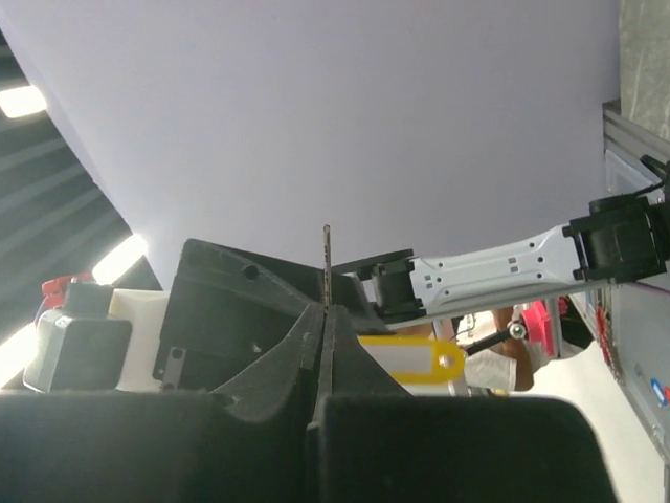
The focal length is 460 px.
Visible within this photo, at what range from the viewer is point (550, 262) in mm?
482

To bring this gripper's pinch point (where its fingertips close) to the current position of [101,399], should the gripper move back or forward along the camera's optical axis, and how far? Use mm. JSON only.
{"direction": "back", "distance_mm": 116}

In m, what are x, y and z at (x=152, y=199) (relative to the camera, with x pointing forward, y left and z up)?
(0.876, 0.350, 0.099)

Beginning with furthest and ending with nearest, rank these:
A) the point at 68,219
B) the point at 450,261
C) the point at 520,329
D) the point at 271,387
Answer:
the point at 68,219, the point at 520,329, the point at 450,261, the point at 271,387

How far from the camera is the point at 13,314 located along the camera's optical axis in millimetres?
1990

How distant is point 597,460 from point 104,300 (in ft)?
0.874

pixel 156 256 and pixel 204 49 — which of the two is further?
pixel 156 256

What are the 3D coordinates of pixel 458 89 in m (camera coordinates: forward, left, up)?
(0.699, -0.192, 0.252)

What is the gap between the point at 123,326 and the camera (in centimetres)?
26.0

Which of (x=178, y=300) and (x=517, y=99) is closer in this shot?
(x=178, y=300)

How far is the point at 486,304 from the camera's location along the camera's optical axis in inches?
20.97

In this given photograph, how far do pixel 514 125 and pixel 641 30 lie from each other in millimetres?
209

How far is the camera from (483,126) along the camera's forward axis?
724mm

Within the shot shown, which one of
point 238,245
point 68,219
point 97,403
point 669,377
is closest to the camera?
point 97,403

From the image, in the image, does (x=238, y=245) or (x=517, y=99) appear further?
(x=238, y=245)

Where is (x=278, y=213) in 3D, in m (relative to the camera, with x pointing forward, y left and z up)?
(0.854, 0.104, 0.072)

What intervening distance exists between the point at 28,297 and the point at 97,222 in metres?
0.614

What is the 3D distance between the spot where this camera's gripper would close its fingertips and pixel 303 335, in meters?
0.041

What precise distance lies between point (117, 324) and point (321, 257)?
0.645 metres

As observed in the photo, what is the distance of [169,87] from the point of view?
0.757m

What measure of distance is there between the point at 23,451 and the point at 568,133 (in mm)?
814

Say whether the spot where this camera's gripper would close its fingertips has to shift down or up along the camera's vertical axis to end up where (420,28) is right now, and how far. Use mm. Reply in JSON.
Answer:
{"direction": "up", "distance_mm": 346}

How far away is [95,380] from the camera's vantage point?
0.249m

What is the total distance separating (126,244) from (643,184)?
2.602 meters

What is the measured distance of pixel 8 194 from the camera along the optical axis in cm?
204.3

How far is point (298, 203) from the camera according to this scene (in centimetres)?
83.9

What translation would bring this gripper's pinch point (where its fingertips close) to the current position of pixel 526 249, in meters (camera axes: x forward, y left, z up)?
(0.347, -0.214, 0.020)
